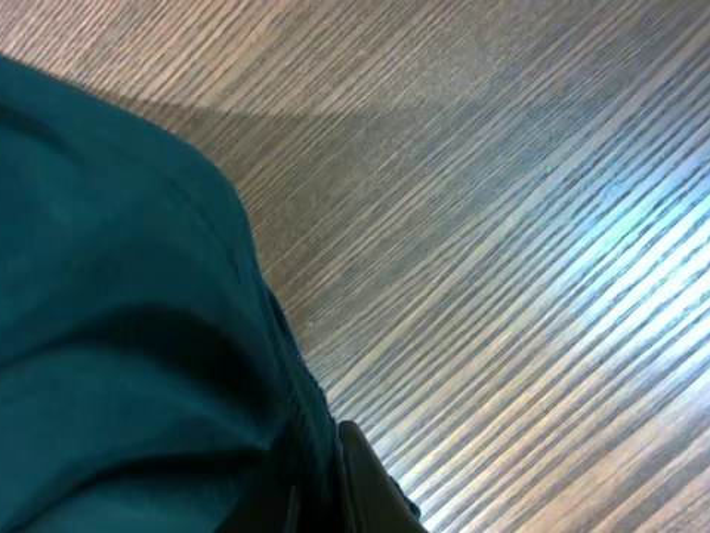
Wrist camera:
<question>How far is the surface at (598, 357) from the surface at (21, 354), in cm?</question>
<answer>From the surface at (598, 357) to the surface at (21, 354) it is 24.7 cm.</answer>
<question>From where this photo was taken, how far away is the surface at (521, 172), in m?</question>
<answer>From where the picture was taken, the surface at (521, 172) is about 0.198 m away.</answer>
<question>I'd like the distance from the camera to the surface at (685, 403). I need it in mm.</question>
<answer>The depth of the surface at (685, 403) is 211 mm.</answer>
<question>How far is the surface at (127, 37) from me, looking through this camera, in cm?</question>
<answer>The surface at (127, 37) lies at roughly 18.8 cm from the camera.</answer>
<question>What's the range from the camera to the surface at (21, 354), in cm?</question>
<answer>The surface at (21, 354) is at a depth of 19.8 cm.</answer>
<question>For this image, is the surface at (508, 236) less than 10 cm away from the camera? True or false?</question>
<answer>False.</answer>
